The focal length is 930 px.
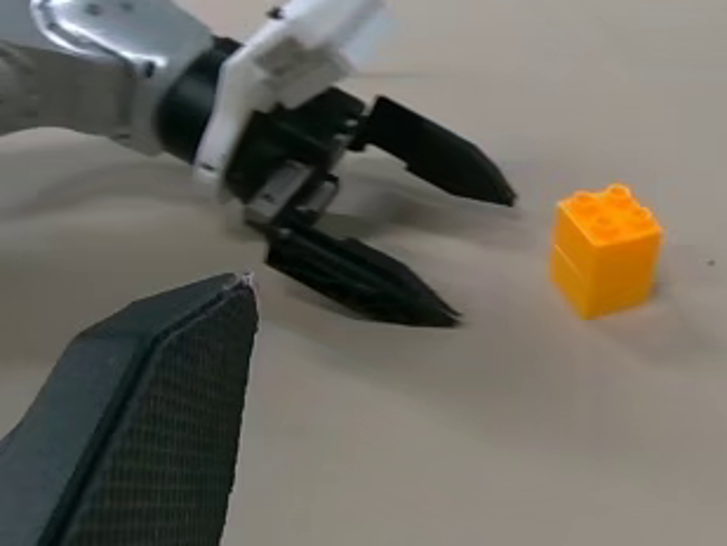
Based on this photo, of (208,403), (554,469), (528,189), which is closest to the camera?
(208,403)

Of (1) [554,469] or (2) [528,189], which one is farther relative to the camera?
(2) [528,189]

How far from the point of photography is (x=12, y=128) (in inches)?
14.74

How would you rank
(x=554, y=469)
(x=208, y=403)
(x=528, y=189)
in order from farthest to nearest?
(x=528, y=189) → (x=554, y=469) → (x=208, y=403)

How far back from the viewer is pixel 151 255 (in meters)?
0.390

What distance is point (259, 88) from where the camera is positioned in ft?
1.120

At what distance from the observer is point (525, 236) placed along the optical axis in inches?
15.56

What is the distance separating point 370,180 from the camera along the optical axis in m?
0.430

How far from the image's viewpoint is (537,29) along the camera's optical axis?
1.830 feet

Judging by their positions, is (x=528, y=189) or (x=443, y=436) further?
(x=528, y=189)

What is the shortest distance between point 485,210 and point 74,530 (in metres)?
0.357

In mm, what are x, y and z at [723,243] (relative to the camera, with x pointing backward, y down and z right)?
(-389, -12, 156)

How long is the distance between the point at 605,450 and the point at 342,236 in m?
0.147

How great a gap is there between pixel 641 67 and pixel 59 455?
0.505 meters

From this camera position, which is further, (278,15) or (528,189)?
(528,189)

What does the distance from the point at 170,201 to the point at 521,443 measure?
0.195m

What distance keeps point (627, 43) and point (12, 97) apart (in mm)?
353

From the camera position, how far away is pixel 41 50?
0.346 m

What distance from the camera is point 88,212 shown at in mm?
415

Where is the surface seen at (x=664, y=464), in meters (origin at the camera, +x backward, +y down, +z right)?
(-0.300, 0.063, 0.099)

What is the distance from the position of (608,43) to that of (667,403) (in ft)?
0.966

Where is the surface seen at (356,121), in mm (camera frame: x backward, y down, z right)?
(-374, -61, -2)

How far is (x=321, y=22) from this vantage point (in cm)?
32.1
